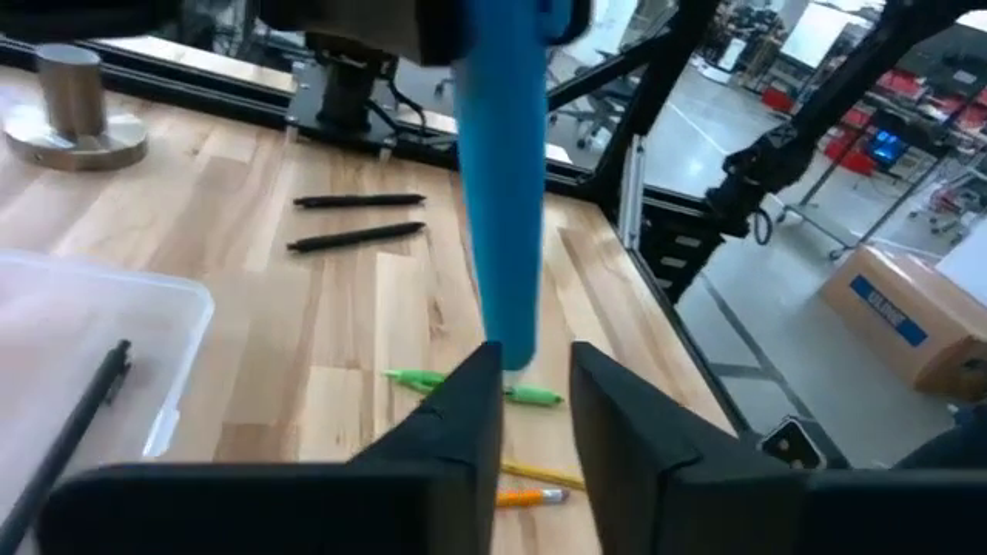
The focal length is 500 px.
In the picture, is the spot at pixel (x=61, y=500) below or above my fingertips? below
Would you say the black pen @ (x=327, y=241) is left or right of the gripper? left
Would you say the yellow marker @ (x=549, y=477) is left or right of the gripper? right
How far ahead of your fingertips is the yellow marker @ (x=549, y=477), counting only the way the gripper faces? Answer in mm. about 175 mm
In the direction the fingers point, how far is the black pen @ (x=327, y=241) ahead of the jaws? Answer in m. about 0.333 m
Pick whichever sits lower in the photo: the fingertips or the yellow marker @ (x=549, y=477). the yellow marker @ (x=549, y=477)
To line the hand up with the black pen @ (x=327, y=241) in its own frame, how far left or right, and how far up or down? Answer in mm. left by 162 mm, down by 62 mm
